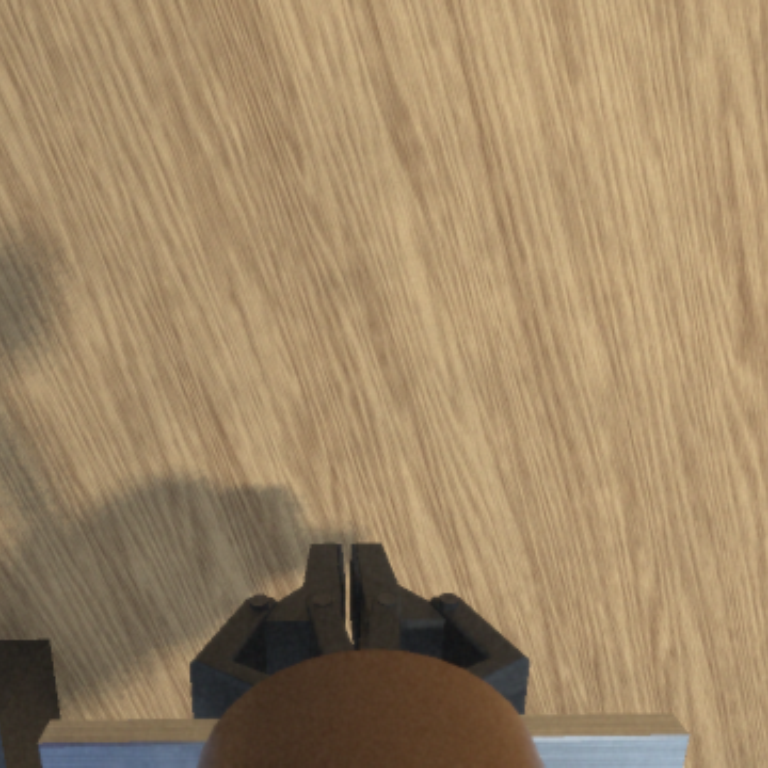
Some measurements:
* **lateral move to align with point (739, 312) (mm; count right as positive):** 170
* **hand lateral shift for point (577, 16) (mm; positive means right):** 88
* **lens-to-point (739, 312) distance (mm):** 232
